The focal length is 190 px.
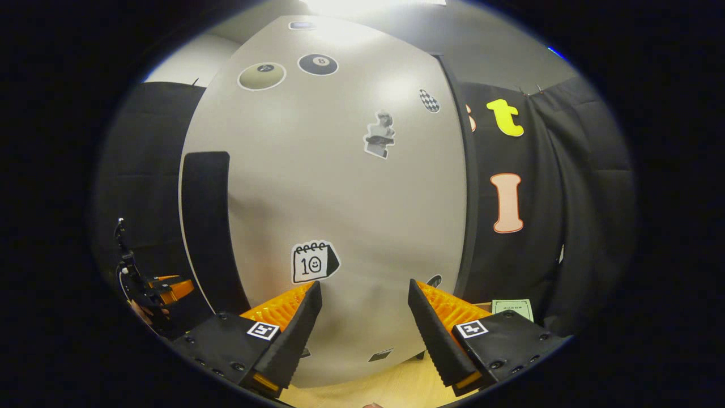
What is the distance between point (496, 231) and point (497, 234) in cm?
1.7

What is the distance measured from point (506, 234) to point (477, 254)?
0.152m

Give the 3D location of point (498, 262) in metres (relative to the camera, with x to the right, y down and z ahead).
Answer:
(0.552, 0.253, 0.554)

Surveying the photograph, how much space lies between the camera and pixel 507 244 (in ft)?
1.789

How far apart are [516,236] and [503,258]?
115 millimetres

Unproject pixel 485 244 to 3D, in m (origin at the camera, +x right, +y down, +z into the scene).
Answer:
(0.480, 0.165, 0.583)

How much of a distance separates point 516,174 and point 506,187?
8.7cm

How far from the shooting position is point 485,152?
1.943 ft

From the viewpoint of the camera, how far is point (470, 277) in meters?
0.590

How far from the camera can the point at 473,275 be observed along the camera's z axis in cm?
58.8

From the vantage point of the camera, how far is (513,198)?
544 millimetres

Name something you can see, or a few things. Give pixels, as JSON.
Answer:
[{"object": "cabinet door", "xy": [340, 187]}, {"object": "dark vertical handle", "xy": [207, 226]}]

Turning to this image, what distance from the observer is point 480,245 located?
1.935 ft

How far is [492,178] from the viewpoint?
0.582m

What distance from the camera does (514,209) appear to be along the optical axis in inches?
21.27
